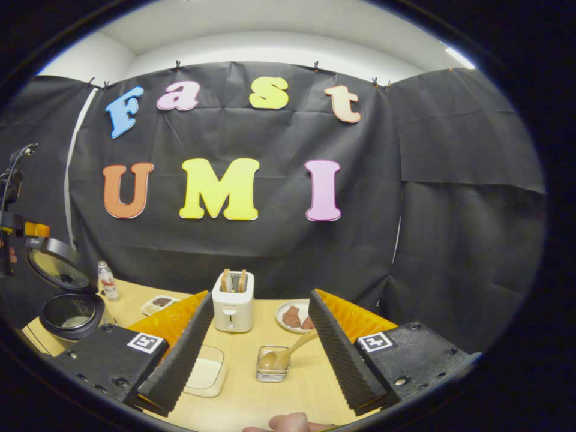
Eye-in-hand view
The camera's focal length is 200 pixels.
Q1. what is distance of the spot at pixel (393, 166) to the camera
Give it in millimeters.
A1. 962 mm

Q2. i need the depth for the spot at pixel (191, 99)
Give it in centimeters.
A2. 73.4 cm

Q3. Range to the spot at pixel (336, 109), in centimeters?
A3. 92.1 cm

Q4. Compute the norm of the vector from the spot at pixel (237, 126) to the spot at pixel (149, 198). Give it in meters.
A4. 0.582 m

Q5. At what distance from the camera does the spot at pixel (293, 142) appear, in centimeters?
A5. 87.2 cm

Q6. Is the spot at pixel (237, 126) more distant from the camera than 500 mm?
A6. yes

